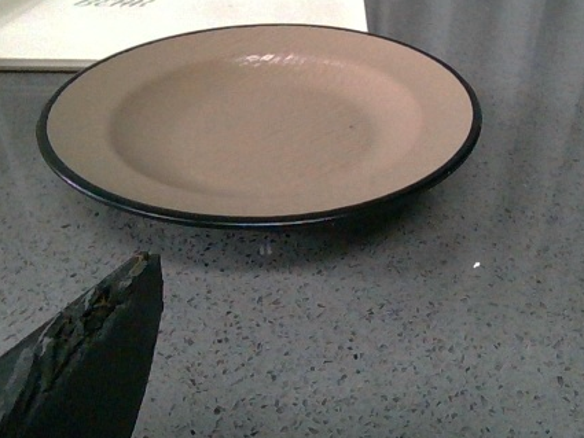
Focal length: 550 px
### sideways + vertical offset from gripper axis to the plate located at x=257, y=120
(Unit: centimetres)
Left 5.1 centimetres; down 8.3 centimetres.

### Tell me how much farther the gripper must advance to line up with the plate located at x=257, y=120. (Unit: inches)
About 8.6 inches.

